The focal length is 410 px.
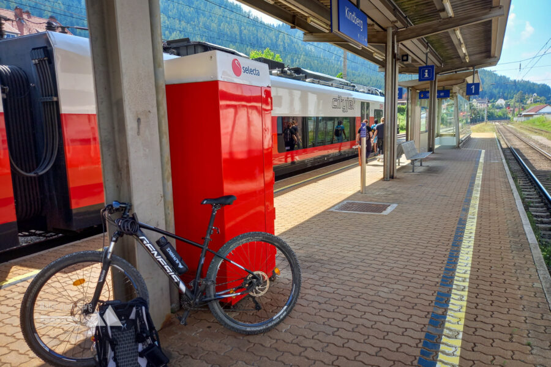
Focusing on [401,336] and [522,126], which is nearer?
[401,336]

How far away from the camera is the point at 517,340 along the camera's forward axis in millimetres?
3070

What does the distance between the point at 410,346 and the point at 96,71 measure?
3082 millimetres

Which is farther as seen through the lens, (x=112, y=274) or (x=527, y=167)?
(x=527, y=167)

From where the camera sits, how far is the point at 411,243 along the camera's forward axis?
5.51 metres

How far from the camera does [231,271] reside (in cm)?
347

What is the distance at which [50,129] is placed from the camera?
5.57 meters

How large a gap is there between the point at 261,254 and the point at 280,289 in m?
0.49

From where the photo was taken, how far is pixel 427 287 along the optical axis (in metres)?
4.05

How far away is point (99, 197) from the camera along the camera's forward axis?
19.9 ft

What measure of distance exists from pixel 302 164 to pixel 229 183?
940cm

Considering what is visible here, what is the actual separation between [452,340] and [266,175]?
215cm

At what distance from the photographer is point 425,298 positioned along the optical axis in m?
3.80

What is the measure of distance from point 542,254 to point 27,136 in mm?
7098

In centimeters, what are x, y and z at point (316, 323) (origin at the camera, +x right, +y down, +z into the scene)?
(34, 116, 336)

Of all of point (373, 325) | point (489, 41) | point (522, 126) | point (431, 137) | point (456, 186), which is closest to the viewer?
point (373, 325)

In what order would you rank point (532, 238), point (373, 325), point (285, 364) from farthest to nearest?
point (532, 238)
point (373, 325)
point (285, 364)

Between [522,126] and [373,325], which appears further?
[522,126]

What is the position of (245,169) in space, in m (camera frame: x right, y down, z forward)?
(-0.28, -0.13, 3.69)

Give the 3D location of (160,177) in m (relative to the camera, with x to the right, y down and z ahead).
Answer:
(-0.93, -0.05, 3.28)

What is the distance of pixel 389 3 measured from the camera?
9.20m

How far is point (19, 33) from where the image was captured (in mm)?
38750

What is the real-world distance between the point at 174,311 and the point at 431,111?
1731 centimetres
